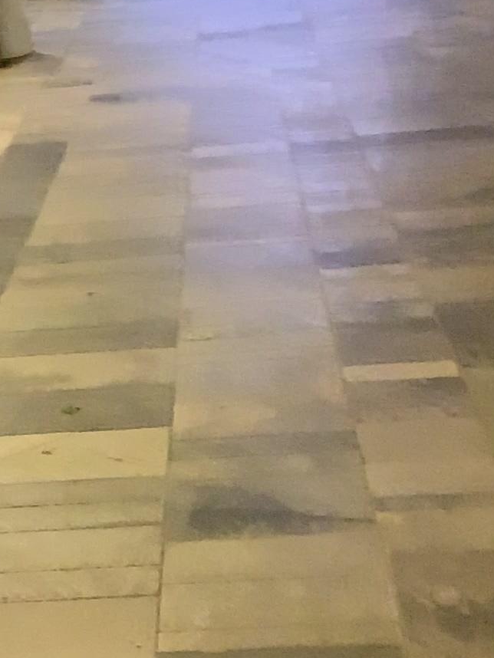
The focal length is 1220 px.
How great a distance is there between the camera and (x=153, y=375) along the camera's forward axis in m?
3.34

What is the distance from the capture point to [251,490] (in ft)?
9.02

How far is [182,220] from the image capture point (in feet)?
15.0

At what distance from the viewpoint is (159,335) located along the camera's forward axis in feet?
11.8

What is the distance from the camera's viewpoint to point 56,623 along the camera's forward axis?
2.33 meters

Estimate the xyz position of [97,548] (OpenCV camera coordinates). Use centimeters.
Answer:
(-32, 46, 256)

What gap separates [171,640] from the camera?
2.27 meters

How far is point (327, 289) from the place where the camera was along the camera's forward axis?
3.84 m

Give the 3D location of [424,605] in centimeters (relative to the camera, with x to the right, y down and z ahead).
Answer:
(33, 52, 233)

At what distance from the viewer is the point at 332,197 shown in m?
4.71

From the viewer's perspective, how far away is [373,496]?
8.86ft
